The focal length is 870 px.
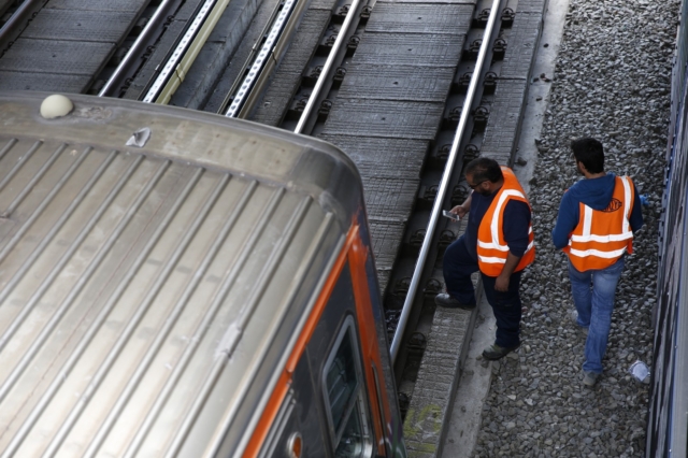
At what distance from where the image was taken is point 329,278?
3.44 meters

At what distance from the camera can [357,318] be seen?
3865 millimetres

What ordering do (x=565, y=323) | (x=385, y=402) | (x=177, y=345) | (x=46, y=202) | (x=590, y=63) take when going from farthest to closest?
1. (x=590, y=63)
2. (x=565, y=323)
3. (x=385, y=402)
4. (x=46, y=202)
5. (x=177, y=345)

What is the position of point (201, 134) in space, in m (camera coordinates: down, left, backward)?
(-0.41, 0.62, -3.80)

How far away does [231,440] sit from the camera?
2826mm

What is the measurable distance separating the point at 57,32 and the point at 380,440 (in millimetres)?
7758

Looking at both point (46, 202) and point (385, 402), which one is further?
point (385, 402)

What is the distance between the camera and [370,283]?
4035 millimetres

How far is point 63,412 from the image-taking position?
2.85 metres

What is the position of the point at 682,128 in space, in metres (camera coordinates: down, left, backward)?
(-0.77, -2.60, -6.67)

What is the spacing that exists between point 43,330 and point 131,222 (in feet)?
1.94

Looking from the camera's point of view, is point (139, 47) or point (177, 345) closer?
point (177, 345)

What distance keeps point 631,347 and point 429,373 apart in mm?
1563

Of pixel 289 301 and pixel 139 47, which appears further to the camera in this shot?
pixel 139 47

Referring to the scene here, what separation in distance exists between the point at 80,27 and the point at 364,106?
3.84 metres

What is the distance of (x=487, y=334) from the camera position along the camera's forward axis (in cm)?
689

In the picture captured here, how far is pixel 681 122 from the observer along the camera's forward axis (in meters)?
6.87

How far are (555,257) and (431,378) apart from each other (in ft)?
5.56

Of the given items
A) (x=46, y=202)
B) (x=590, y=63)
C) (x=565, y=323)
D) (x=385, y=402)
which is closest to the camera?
(x=46, y=202)

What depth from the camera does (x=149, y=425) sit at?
2801 millimetres

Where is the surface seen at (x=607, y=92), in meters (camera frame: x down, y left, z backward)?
(-1.38, -2.69, -8.82)

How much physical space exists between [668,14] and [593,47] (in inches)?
44.8

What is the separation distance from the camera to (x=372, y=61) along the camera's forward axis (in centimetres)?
933
